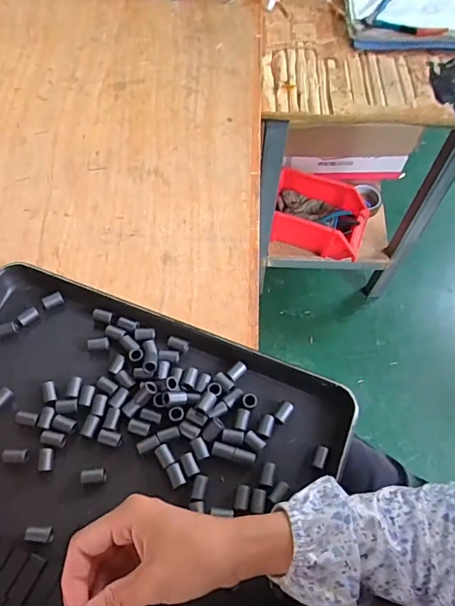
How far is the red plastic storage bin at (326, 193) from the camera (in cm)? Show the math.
Edge pixels: (277, 192), (369, 217)
True size ≈ 24.1 cm
Apparent size = √((369 − 277)² + (217 − 192)²) = 95 px
Focal length ≈ 470 px
Depth = focal length × true size / apparent size = 470 × 24.1 / 95 = 119.2 cm
